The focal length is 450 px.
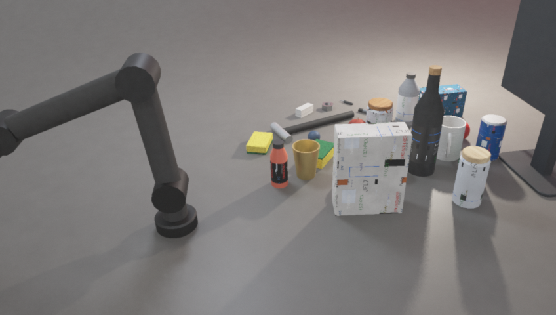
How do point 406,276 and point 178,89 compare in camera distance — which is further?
point 178,89

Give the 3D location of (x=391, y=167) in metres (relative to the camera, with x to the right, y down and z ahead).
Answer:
(0.261, 0.022, 1.047)

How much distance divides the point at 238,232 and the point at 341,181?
0.271m

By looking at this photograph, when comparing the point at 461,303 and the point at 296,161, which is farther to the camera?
the point at 296,161

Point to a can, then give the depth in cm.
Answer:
(492, 134), 126.2 cm

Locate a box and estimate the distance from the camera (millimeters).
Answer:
[370,168], 1048 millimeters

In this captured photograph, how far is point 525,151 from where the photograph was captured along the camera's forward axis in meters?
1.329

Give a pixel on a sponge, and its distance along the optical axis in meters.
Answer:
[259,143], 1.386 meters

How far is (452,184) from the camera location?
1.217 metres

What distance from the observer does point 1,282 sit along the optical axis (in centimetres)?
95.7

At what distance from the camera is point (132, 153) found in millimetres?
1416

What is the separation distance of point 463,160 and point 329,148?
0.384 metres

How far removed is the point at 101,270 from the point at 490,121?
1.062 meters

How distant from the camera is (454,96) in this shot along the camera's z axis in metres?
1.518

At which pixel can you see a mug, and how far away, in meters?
(451, 138), 1.253 meters

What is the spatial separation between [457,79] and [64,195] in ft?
4.959

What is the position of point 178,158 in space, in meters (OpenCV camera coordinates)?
(-0.303, 0.003, 1.379)

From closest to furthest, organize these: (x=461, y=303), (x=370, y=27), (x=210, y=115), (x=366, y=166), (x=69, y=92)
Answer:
(x=461, y=303) → (x=69, y=92) → (x=366, y=166) → (x=210, y=115) → (x=370, y=27)

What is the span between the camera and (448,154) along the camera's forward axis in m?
1.270

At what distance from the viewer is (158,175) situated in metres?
0.995

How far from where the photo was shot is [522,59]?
129.4cm
